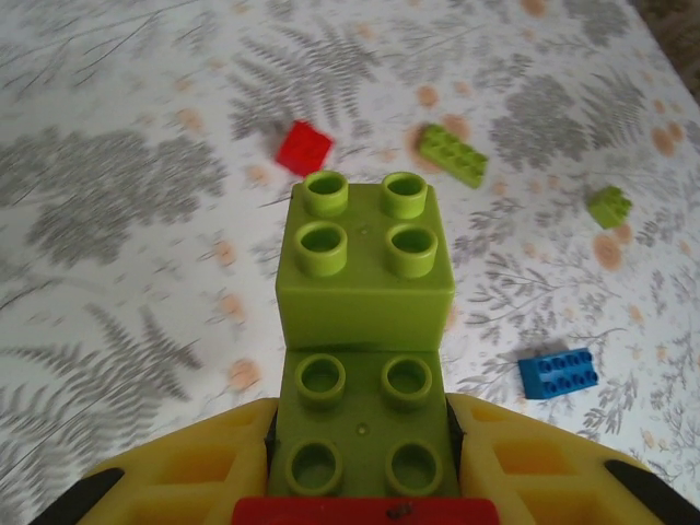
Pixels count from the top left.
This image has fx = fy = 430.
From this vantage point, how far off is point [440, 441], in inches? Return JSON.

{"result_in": 3.0}

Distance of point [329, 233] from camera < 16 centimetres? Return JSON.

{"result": true}

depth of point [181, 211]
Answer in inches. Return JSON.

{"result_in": 10.7}

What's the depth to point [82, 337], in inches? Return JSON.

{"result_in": 9.1}

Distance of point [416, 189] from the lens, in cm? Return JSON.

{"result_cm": 8.6}

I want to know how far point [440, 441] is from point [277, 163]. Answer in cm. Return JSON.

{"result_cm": 26.3}

